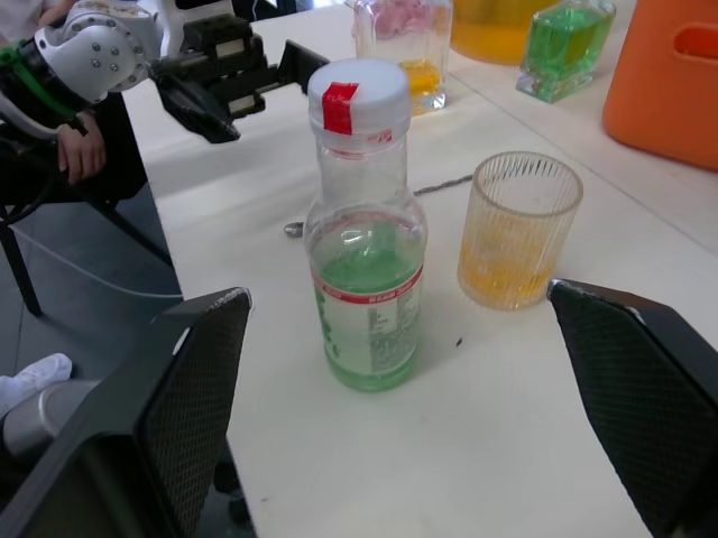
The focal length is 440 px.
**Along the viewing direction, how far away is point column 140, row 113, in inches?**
20.9 inches

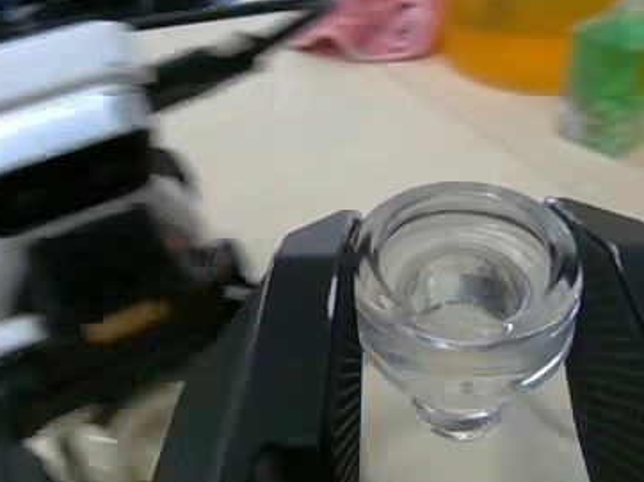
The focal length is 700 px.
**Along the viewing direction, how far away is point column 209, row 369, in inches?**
2.6 inches

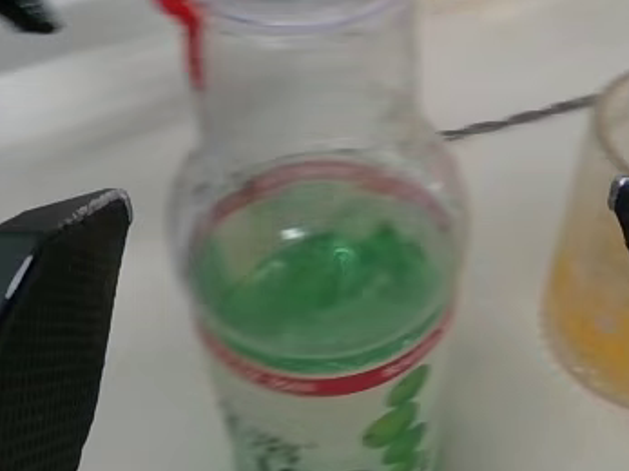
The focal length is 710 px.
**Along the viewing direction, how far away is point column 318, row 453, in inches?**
6.4 inches

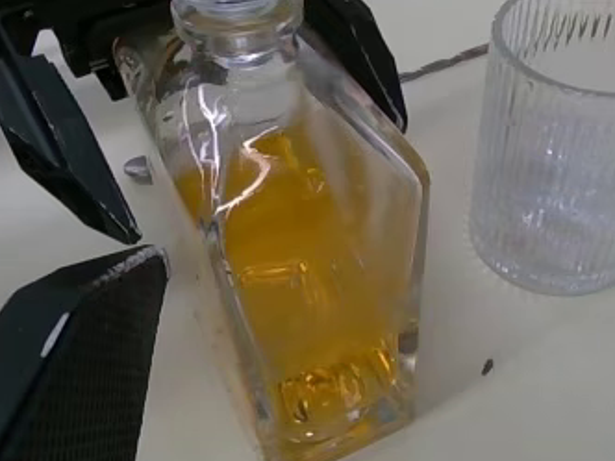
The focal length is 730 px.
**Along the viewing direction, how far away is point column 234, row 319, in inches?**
6.8 inches

